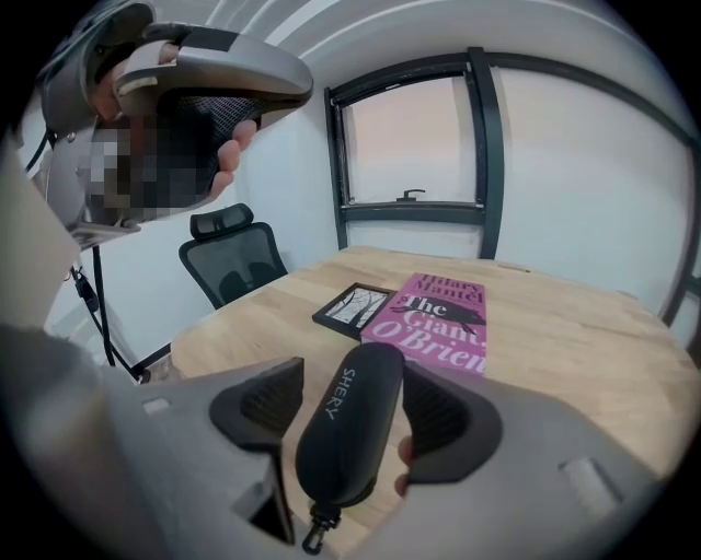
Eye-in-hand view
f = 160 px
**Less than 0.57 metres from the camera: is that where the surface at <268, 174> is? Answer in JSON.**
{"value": false}

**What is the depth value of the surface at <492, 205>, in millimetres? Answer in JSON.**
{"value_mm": 588}

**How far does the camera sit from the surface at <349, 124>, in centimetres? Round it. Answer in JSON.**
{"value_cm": 86}

